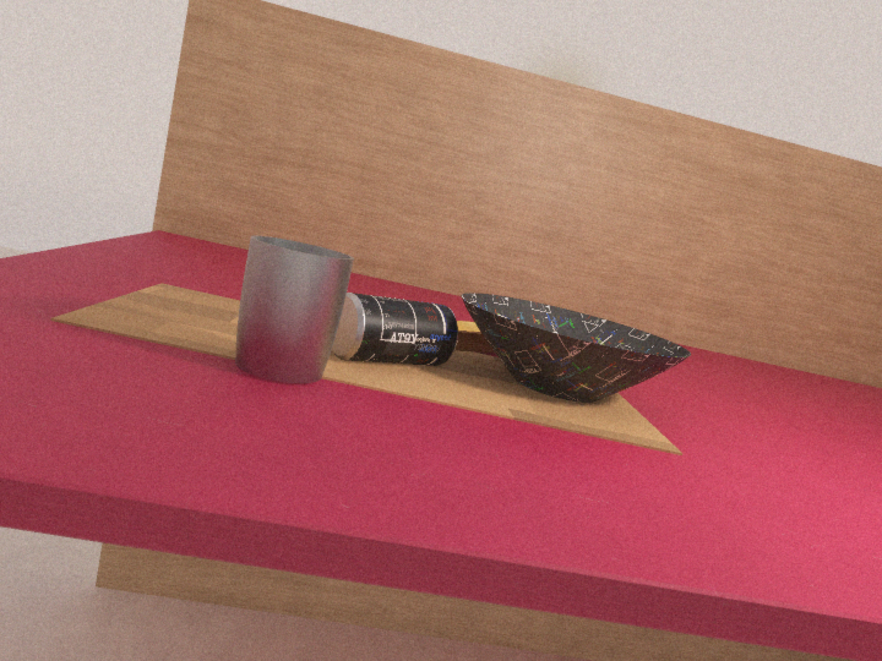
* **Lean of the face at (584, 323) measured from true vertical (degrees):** 40°
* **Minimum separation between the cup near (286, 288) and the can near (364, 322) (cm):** 3.8 centimeters
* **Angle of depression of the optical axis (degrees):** 10°
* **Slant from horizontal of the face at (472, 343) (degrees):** 90°
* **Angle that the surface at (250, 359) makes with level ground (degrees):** 82°
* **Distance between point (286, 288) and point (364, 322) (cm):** 12.2 centimeters
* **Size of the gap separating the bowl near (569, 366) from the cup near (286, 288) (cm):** 15.5 centimeters
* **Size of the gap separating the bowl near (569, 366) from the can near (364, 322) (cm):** 1.7 centimeters
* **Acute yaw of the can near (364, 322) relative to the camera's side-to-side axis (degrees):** 36°
